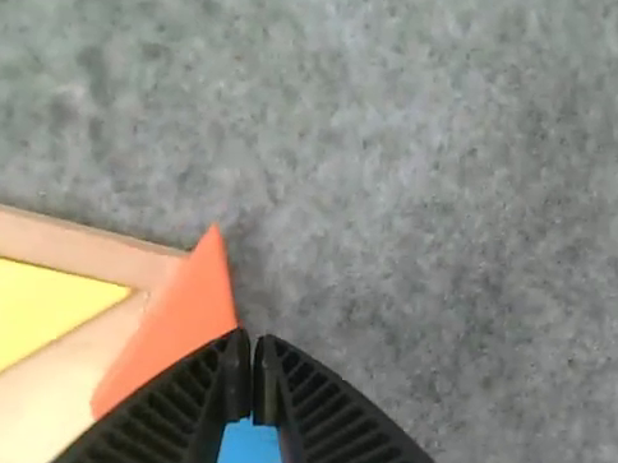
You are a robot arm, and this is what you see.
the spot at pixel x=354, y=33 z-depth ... 14.7 cm
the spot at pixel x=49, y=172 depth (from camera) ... 13.8 cm
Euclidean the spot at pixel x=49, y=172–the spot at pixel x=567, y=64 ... 13.5 cm
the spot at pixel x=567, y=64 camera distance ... 15.6 cm
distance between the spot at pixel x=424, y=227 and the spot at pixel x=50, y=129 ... 9.6 cm
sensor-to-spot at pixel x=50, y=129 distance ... 13.7 cm
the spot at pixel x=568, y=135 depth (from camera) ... 15.8 cm
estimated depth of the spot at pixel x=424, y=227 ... 15.3 cm
